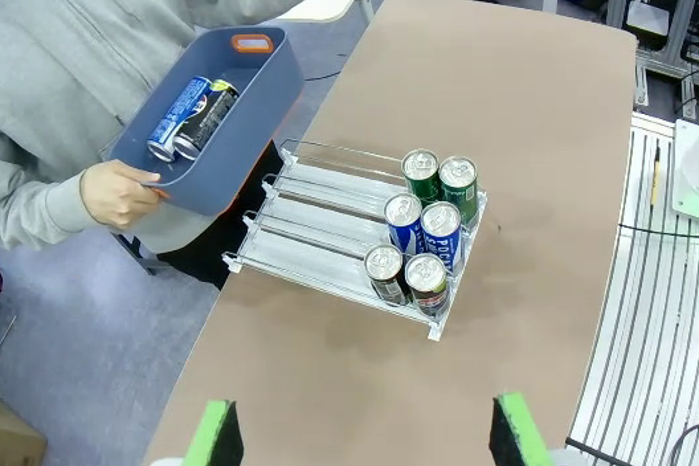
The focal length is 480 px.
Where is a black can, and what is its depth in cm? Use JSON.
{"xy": [196, 131], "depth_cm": 61.5}
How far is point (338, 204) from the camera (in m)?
0.808
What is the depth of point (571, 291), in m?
0.671
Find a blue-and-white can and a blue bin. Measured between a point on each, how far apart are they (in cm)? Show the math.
Blue-and-white can: at (440, 217), depth: about 60.4 cm
Blue bin: at (252, 56), depth: about 68.9 cm
Difference in the image plane: about 38.1 cm
Depth difference = 68.9 - 60.4 = 8.5 cm
Straight-line distance = sqrt(difference in the image plane^2 + depth difference^2) = sqrt(38.1^2 + 8.5^2) = 39.0 cm
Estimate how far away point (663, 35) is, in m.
1.611
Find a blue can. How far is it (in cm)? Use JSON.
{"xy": [401, 211], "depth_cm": 62.1}
